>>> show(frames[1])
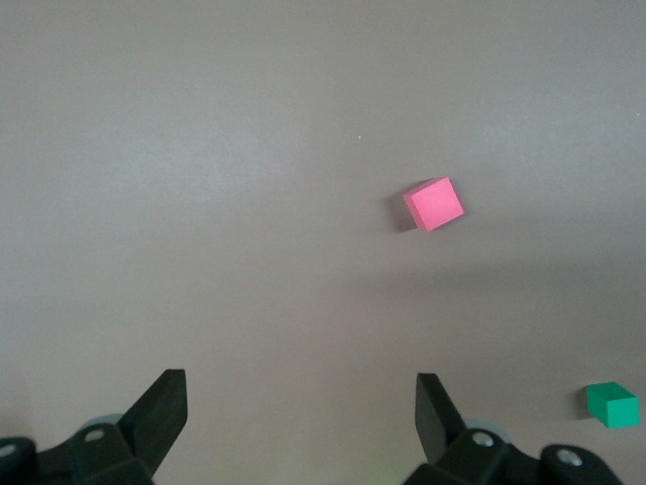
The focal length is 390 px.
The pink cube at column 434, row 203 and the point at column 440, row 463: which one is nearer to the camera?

the point at column 440, row 463

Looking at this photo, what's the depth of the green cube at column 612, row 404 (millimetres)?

~627 millimeters

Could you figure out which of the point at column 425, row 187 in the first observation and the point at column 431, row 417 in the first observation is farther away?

the point at column 425, row 187 in the first observation

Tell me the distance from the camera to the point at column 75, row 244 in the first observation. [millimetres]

~636 millimeters

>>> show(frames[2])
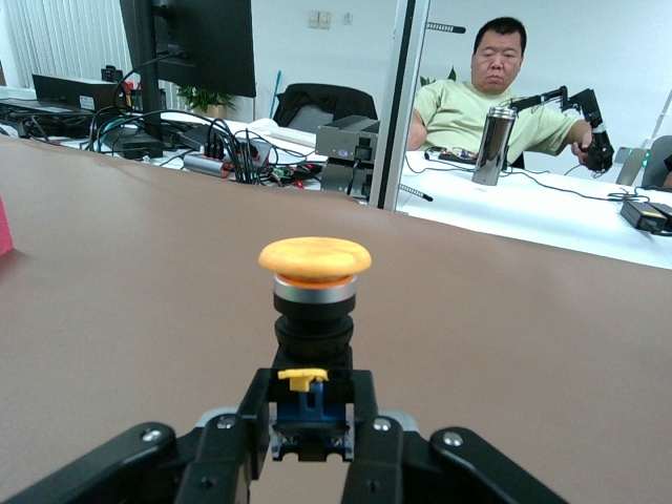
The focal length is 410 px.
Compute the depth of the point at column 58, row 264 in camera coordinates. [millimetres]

~418 millimeters

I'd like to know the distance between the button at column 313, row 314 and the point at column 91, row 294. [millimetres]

~330 millimeters

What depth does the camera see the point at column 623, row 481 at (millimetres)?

~250 millimeters

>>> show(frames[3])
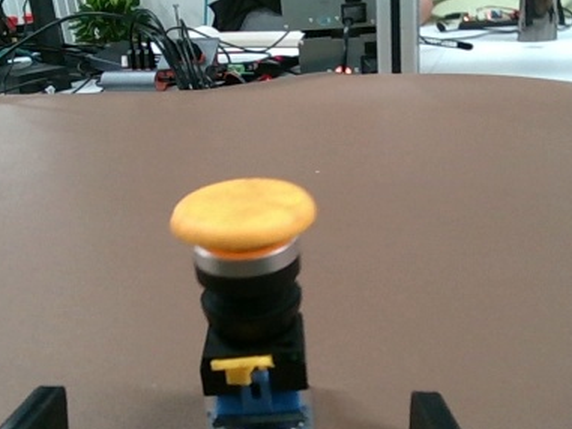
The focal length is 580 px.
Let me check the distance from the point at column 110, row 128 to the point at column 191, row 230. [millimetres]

~464 millimeters

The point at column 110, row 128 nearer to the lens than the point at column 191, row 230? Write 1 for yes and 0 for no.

0

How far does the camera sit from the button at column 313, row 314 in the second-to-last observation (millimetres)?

~131 millimeters

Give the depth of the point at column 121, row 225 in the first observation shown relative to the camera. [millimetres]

~631 millimeters

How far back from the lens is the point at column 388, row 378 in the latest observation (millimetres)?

~195 millimeters

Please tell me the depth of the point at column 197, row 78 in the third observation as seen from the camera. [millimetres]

~757 millimeters

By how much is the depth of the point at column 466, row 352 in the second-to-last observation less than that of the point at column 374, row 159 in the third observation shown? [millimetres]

56 millimeters

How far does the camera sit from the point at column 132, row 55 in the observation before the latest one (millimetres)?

~994 millimeters

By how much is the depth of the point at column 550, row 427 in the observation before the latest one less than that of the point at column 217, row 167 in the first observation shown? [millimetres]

333 millimeters

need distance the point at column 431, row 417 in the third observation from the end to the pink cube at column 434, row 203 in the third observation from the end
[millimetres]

~468 millimeters

